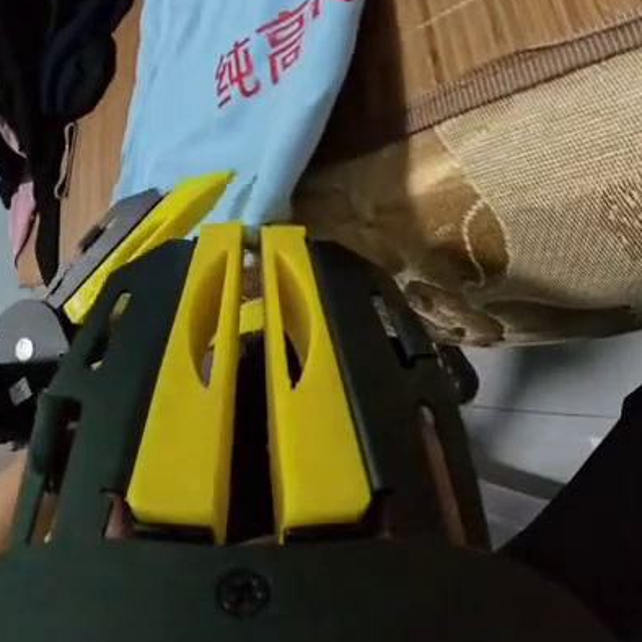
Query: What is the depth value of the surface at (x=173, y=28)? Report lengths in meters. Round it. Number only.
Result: 0.41
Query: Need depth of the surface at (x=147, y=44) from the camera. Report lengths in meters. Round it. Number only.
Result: 0.45
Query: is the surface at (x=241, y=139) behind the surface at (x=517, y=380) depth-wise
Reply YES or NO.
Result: NO.
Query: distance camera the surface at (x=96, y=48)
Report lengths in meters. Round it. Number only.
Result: 0.63
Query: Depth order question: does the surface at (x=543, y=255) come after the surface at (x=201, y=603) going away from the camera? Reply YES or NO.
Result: YES.
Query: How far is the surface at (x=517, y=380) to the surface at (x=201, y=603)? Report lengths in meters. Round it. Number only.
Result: 1.02
